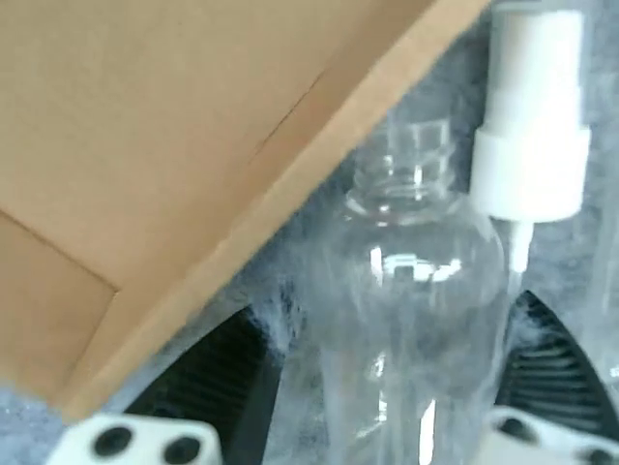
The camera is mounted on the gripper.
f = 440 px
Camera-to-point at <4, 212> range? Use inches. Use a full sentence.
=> The distance from the camera to the point at <4, 212> is 4.6 in.
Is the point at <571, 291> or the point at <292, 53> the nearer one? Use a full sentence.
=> Checking the point at <571, 291> against the point at <292, 53>, the one with less depth is the point at <292, 53>.
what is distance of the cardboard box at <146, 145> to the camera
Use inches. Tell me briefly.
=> The cardboard box at <146, 145> sits 4.2 in from the camera.
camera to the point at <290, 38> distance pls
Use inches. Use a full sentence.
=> Looking through the camera, the point at <290, 38> is about 3.7 in away.
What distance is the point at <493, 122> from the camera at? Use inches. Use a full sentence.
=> In camera coordinates, the point at <493, 122> has a depth of 3.5 in.
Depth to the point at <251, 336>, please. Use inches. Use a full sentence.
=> Relative to the camera, the point at <251, 336> sits at a depth of 4.4 in.
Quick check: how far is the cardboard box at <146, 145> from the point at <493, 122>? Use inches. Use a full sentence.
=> The direct distance between the cardboard box at <146, 145> and the point at <493, 122> works out to 3.1 in.
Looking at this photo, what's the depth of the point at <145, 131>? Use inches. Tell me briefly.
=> The point at <145, 131> sits 4.1 in from the camera.
